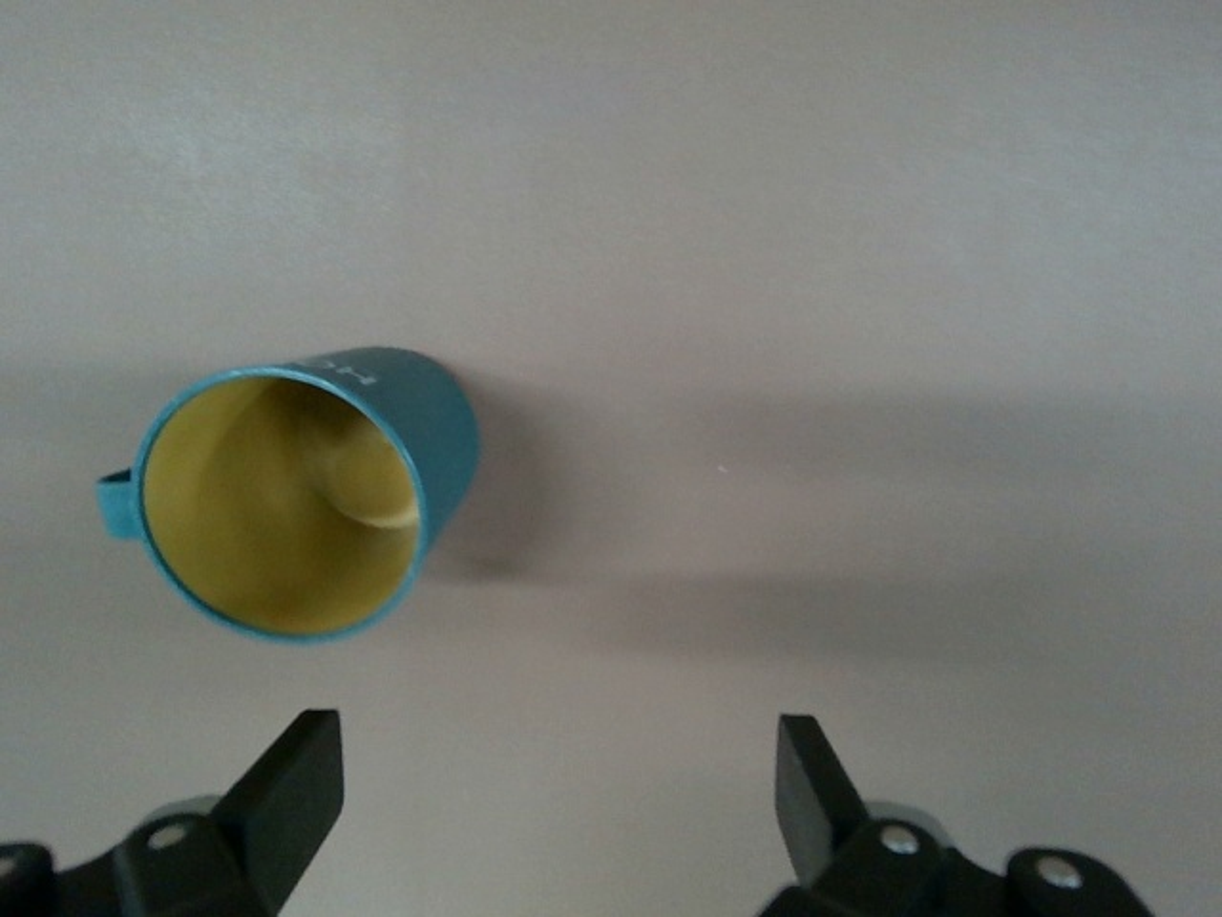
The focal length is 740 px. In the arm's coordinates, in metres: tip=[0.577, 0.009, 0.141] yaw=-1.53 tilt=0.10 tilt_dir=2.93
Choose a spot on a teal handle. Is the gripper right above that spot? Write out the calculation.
Teal handle: pixel (117, 491)
Where the gripper would land: (594, 530)
Error right in the image: about -0.146 m
Error up in the image: about 0.037 m
Image right, in the arm's axes = (cos(yaw), sin(yaw)) = (cos(-1.53), sin(-1.53)) = (0.041, -0.999)
Image up, in the arm's axes = (-sin(yaw), cos(yaw)) = (0.999, 0.041)
Move = error right * image right + error up * image up = -0.146 * (0.041, -0.999) + 0.037 * (0.999, 0.041) = (0.031, 0.147) m
New position = tip + move = (0.577, 0.009) + (0.031, 0.147) = (0.608, 0.156) m
Length of the move = sqrt(0.031^2 + 0.147^2) = 0.150 m
Lined up (within 0.02 m)? 0.150 >= 0.02, so no
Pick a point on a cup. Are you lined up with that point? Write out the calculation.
Cup: pixel (291, 491)
Where the gripper would land: (594, 530)
Error right in the image: about -0.116 m
Error up in the image: about 0.022 m
Image right, in the arm's axes = (cos(yaw), sin(yaw)) = (cos(-1.53), sin(-1.53)) = (0.041, -0.999)
Image up, in the arm's axes = (-sin(yaw), cos(yaw)) = (0.999, 0.041)
Move = error right * image right + error up * image up = -0.116 * (0.041, -0.999) + 0.022 * (0.999, 0.041) = (0.017, 0.117) m
New position = tip + move = (0.577, 0.009) + (0.017, 0.117) = (0.594, 0.126) m
Length of the move = sqrt(0.017^2 + 0.117^2) = 0.118 m
Lined up (within 0.02 m)? 0.118 >= 0.02, so no
